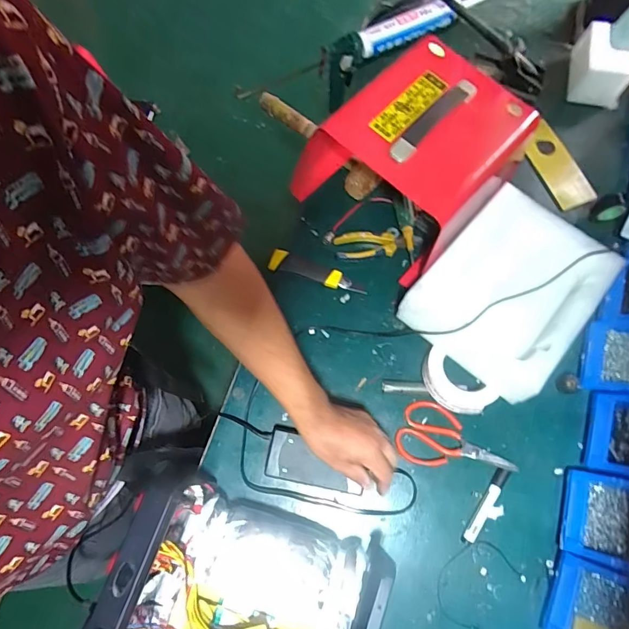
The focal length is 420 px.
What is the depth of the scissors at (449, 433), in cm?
64.6
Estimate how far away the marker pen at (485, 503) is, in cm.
63.1
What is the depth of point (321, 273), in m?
0.72
